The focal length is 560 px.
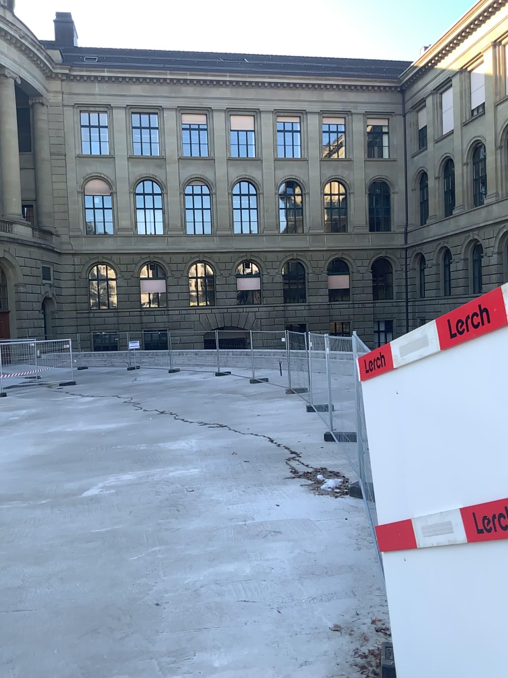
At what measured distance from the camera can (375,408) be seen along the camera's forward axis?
3326 millimetres

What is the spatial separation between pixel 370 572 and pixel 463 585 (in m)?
2.61

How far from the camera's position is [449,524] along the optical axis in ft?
8.48

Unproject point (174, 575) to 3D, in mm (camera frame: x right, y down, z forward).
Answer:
(-688, 2136, 4945)

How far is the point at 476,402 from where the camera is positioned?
2.36 meters

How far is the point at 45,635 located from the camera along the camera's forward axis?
13.5 ft

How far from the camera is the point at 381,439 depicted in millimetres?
3307

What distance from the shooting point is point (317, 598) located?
4.49 meters

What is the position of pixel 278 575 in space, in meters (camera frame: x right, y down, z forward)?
(0.22, 2.10, 4.87)

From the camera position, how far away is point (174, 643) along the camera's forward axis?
4.00 m

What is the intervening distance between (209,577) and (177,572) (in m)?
0.31

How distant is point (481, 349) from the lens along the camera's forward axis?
2.31m

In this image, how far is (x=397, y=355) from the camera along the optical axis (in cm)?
297

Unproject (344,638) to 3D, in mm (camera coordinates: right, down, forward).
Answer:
(645, 2170, 3984)
